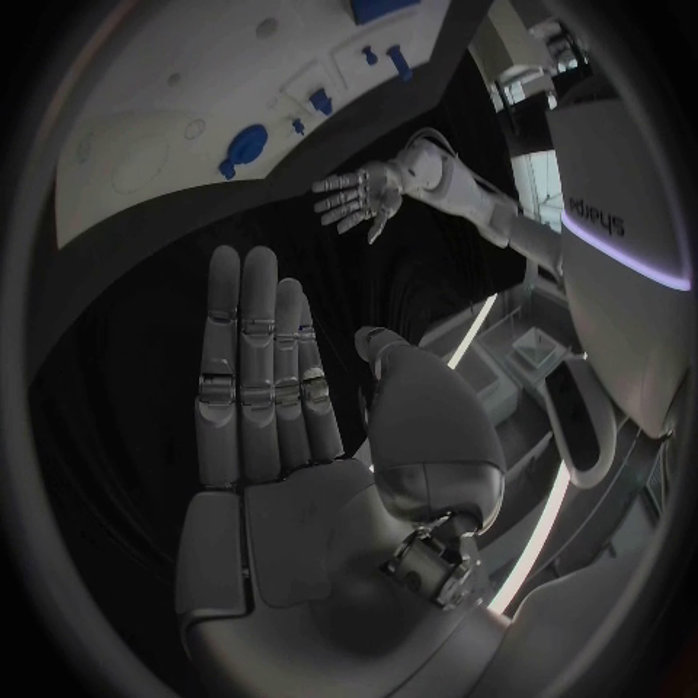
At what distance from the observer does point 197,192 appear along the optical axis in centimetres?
20.5

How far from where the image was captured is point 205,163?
0.556ft

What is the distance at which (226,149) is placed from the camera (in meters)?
0.175

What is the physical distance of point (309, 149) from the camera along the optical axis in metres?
0.346

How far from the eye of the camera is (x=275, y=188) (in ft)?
1.424

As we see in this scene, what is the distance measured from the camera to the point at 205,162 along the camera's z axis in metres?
0.167

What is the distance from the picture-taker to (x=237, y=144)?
0.590 ft

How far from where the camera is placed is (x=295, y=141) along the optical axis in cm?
28.6
